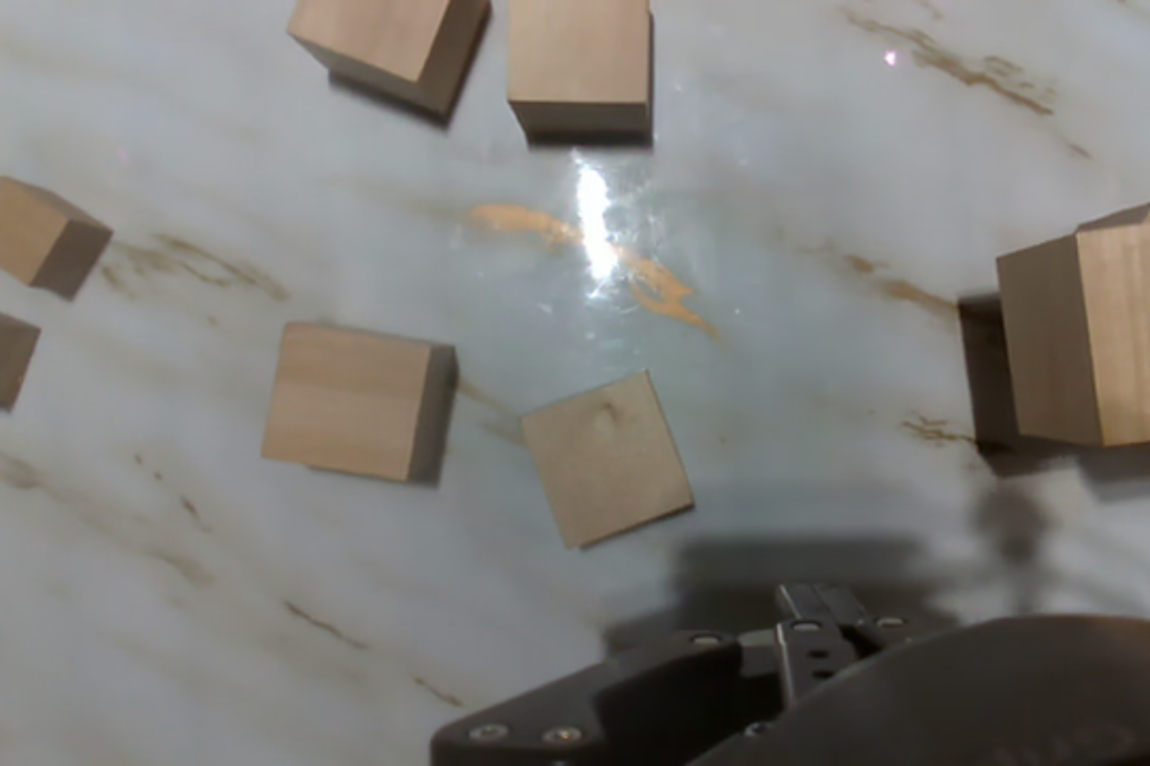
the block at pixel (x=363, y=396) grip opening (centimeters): 6.3
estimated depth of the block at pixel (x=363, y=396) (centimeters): 33.4
